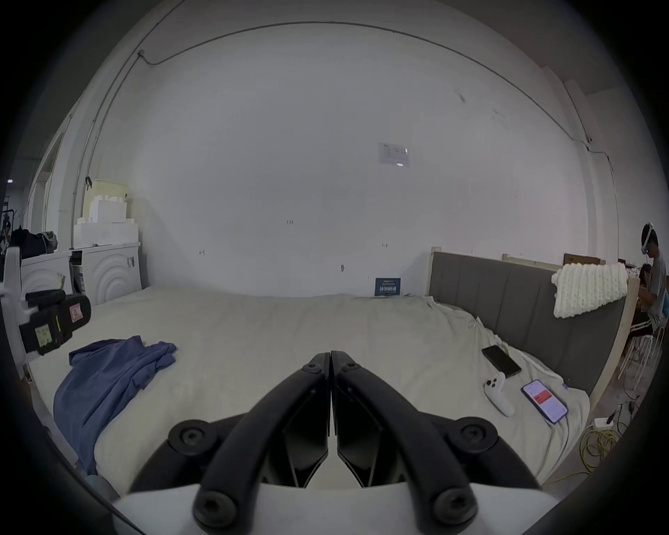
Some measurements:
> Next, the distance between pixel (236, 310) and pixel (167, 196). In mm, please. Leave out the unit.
1128
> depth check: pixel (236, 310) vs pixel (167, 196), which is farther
pixel (167, 196)
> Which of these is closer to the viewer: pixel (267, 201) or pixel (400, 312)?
pixel (400, 312)
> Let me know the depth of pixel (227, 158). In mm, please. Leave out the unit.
1105
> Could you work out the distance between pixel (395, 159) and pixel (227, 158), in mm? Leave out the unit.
1152
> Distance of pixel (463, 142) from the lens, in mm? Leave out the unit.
1173
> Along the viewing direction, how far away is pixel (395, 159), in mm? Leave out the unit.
1178
